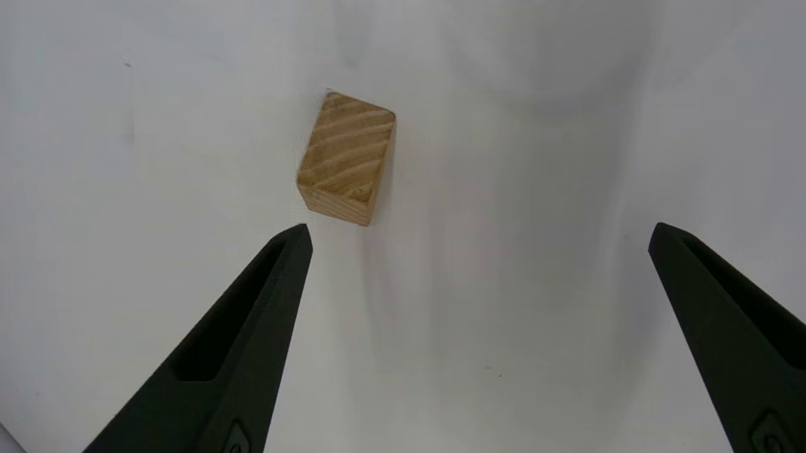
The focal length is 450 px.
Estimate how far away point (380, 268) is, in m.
0.199
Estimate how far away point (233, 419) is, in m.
0.075
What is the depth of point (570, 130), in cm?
15.9
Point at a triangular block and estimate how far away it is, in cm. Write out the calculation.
Pixel: (346, 160)
Edges: (328, 216), (362, 101)
Span in the image = √((362 − 328)² + (216 − 101)²) = 120 px
True span ≈ 4.5 cm
Distance from the camera = focal length × true span ÷ span in the image = 450 × 4.5 ÷ 120 = 16.9 cm
